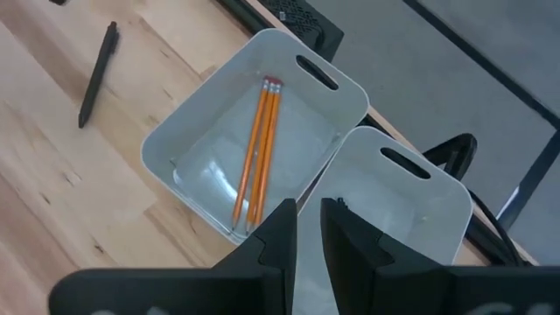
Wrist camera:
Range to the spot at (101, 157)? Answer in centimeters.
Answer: It's roughly 31 cm from the lens.
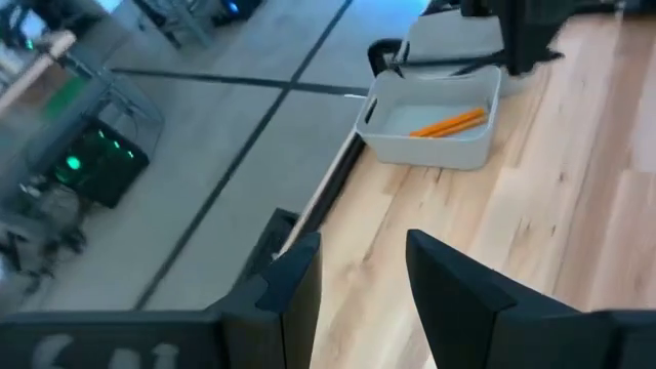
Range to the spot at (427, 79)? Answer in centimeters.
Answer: It's roughly 54 cm from the lens.
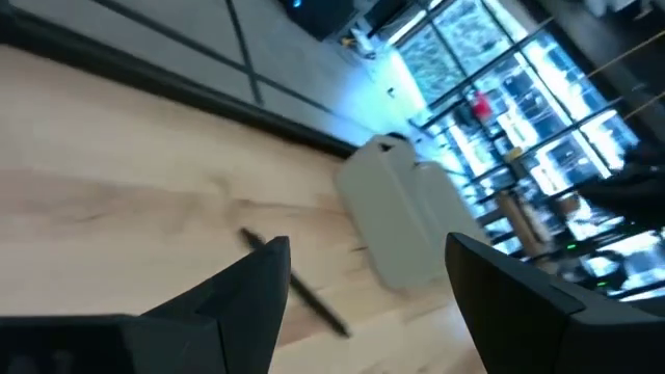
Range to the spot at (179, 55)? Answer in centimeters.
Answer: It's roughly 163 cm from the lens.
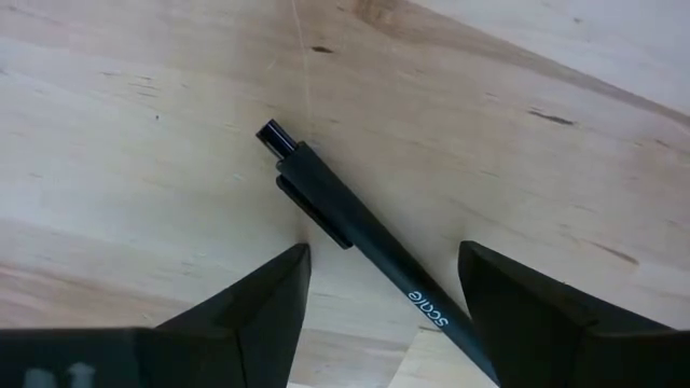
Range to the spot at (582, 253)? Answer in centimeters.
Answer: It's roughly 11 cm from the lens.
